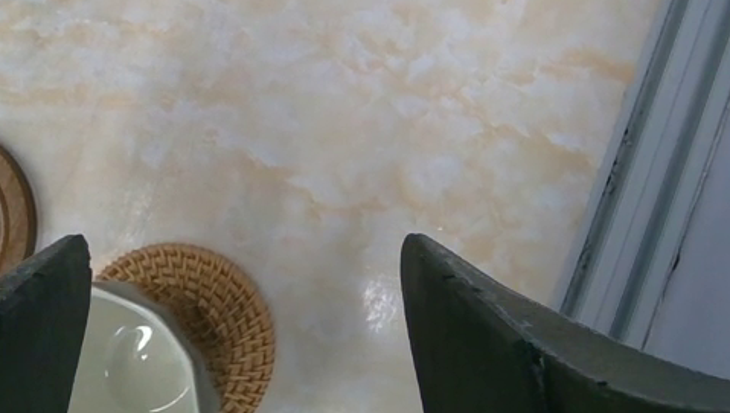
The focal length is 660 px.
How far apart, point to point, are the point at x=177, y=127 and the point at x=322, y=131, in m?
0.073
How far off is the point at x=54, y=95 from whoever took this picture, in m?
0.319
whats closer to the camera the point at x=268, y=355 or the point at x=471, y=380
point at x=471, y=380
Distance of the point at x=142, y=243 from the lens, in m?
0.318
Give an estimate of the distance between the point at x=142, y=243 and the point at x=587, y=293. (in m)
0.223
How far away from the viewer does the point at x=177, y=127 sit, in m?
0.324
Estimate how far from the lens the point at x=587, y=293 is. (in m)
0.350
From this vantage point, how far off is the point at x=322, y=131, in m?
0.331
